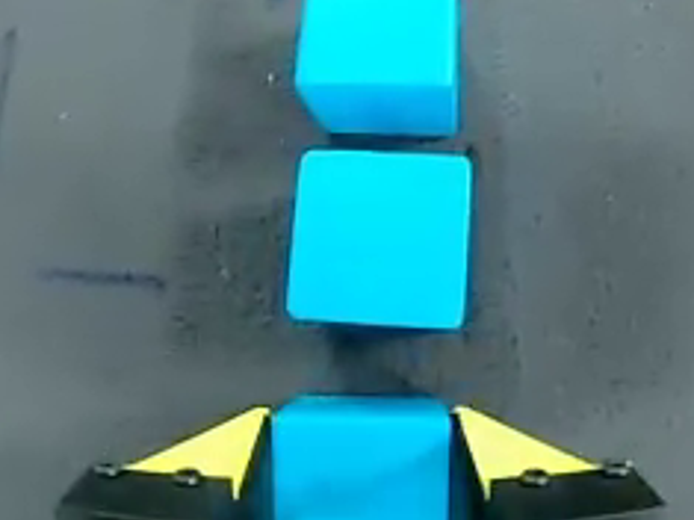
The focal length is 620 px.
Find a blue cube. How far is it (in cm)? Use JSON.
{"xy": [379, 42], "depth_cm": 11.4}
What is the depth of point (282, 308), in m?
0.135
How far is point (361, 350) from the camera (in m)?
0.130
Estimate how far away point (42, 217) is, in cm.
14.9
